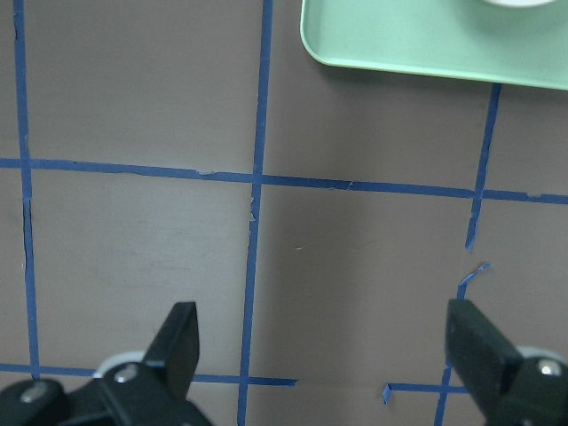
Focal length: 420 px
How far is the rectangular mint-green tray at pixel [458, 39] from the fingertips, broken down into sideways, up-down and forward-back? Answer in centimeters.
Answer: right by 14.7, then up by 15.3, then forward by 29.2
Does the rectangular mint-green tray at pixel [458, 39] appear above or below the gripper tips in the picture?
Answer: above
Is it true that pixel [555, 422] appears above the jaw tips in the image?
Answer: no
